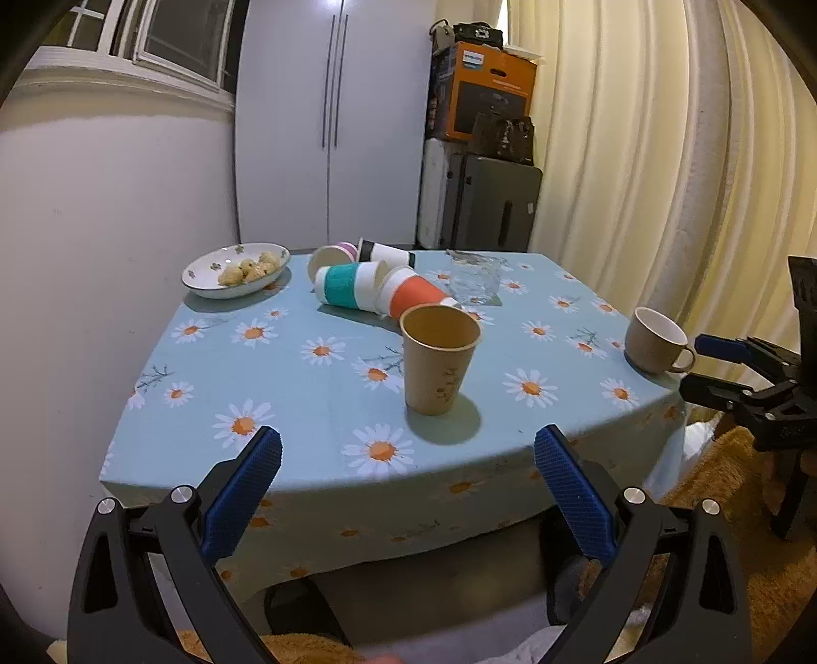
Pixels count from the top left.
<question>Which way, left or right in the camera's view, would the brown cup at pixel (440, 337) move if kicked on the side turned toward the beige mug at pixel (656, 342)?
a) right b) left</question>
<answer>b)</answer>
<question>True or false: from the camera, it is false that the brown cup is left of the beige mug?
a) true b) false</question>
<answer>b)</answer>
